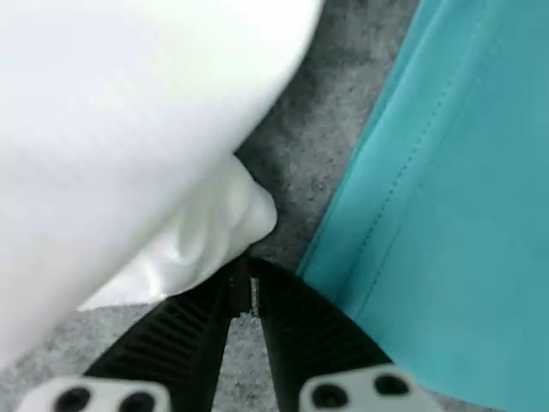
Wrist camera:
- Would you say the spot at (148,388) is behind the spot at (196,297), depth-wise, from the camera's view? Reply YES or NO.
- NO
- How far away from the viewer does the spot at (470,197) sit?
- 4.7 inches
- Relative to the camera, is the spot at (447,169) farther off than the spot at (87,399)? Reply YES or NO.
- YES
